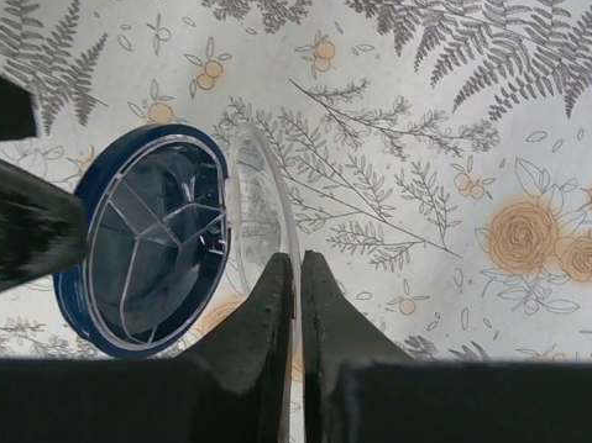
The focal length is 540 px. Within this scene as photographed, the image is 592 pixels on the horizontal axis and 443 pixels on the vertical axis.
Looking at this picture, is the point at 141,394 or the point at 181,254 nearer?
the point at 141,394

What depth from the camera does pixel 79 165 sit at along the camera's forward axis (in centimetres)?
28.4

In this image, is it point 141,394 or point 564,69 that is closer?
point 141,394

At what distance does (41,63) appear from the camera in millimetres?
277

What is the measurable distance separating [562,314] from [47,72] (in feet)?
1.043

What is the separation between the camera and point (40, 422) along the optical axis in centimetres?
3.2

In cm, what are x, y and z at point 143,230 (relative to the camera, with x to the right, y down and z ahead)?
(-4.7, 0.3, 16.6)

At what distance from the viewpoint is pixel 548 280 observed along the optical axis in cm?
31.0

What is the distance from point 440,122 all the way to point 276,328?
0.756 ft

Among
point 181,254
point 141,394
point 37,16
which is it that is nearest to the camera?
point 141,394

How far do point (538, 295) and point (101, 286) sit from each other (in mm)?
254

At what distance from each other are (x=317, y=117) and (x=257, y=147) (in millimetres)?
36

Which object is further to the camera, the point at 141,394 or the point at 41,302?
the point at 41,302

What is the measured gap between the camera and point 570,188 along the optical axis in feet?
0.997

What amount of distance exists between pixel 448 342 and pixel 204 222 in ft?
0.602

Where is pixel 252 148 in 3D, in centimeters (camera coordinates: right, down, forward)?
(-2.3, -3.9, 28.5)

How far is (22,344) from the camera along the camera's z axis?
0.294 meters

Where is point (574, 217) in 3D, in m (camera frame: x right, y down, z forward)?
(0.161, -0.002, 0.306)

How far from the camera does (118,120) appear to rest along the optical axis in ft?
0.928

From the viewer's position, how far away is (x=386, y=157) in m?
0.295

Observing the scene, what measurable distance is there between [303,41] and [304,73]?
0.056 ft

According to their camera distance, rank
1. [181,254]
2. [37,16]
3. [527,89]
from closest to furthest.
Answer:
[181,254], [37,16], [527,89]

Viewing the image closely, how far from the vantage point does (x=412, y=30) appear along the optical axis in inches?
11.30
